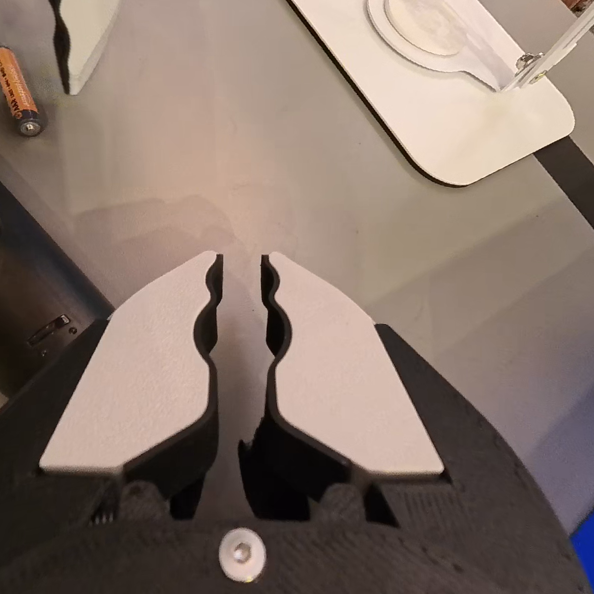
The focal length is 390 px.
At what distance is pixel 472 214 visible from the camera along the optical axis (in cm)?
23.9

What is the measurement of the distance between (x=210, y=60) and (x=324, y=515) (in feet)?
0.740

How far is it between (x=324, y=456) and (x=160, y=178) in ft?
0.486

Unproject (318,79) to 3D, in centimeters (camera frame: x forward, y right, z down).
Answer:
(23.2, 1.0, -13.1)

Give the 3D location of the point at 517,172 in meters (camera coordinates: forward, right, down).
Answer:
(0.268, 0.136, -0.080)

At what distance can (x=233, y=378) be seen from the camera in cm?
15.4

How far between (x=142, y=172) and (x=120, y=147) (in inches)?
0.65

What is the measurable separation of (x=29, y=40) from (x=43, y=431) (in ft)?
0.660

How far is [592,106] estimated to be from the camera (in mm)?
331

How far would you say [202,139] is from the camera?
0.186 meters

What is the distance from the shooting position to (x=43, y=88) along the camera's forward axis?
16.2 cm

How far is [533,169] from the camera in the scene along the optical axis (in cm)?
27.5

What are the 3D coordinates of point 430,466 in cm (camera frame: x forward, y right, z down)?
(6.9, 2.1, 2.8)

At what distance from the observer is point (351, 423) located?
0.074 metres

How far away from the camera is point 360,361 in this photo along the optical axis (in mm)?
88

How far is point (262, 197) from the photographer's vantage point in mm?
189
